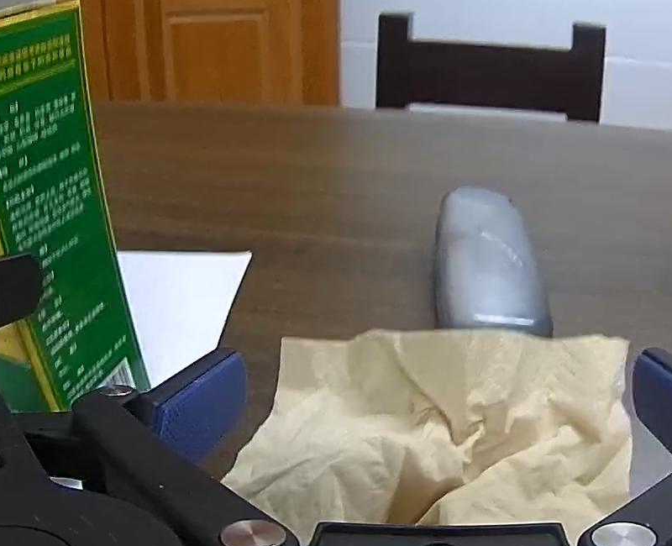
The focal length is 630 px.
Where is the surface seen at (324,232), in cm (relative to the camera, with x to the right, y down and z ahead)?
(-0.7, -2.5, 38.1)

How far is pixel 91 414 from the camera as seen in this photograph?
0.089 metres

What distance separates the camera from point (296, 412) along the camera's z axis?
22.1 centimetres

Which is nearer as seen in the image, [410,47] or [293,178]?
[293,178]

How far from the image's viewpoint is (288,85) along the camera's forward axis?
5.997 ft

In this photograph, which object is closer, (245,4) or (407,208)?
(407,208)

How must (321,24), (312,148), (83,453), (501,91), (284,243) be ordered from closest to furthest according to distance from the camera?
(83,453) → (284,243) → (312,148) → (501,91) → (321,24)

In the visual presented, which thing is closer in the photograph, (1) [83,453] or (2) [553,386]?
(1) [83,453]

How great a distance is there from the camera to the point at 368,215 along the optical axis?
1.302 feet

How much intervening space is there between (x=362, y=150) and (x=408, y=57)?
580 mm

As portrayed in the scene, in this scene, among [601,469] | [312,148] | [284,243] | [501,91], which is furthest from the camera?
[501,91]

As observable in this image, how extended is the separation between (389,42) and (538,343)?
2.963 feet

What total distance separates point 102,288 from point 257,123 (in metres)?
0.408

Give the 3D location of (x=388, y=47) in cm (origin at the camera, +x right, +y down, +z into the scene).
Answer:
(8.3, -38.2, 101.7)

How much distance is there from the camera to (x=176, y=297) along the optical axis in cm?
32.3

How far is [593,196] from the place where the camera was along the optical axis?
0.407 meters

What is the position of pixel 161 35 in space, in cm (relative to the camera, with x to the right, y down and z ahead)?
(-57.4, -72.9, 184.0)

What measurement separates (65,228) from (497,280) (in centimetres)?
17.2

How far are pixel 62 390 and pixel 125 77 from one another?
6.476 ft

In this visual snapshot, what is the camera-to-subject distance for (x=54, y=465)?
92 mm

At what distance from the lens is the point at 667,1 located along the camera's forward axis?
149.5 centimetres

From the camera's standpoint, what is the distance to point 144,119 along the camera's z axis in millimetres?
609

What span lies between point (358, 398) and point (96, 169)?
0.386 ft
